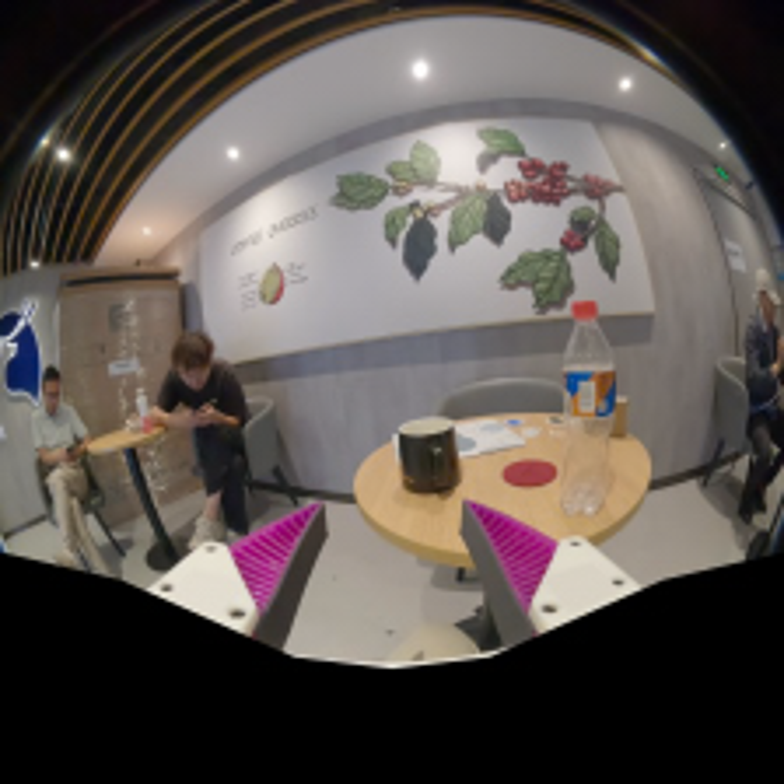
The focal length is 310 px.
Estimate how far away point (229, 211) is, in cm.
178.8
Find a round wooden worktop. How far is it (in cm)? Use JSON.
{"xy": [439, 523], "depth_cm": 36.1}
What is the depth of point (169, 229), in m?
1.945
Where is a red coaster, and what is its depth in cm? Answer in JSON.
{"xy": [530, 470], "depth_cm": 44.9}
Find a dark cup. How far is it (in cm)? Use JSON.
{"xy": [428, 453], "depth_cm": 42.7}
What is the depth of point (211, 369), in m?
1.432
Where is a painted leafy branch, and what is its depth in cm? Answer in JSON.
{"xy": [484, 204], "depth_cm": 125.6}
